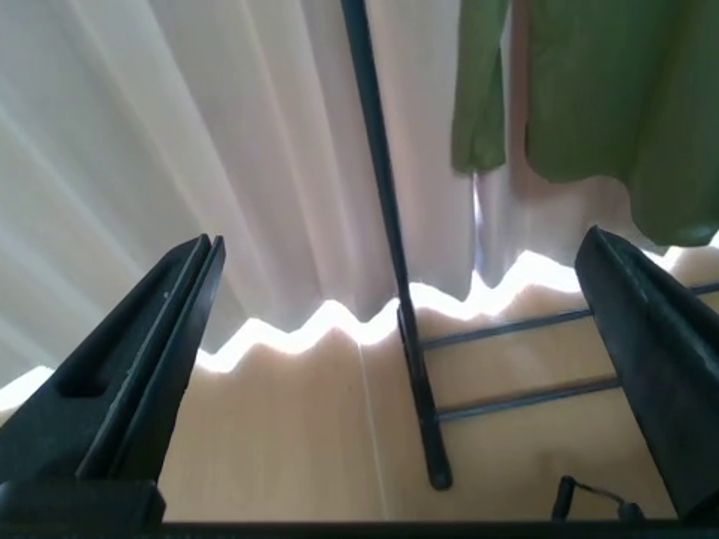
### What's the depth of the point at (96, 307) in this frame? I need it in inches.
39.6

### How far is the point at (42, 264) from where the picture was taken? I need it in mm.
904

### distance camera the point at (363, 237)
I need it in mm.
939

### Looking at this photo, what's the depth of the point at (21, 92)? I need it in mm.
652

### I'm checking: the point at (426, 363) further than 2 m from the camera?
No

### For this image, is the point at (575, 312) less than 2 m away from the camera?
Yes

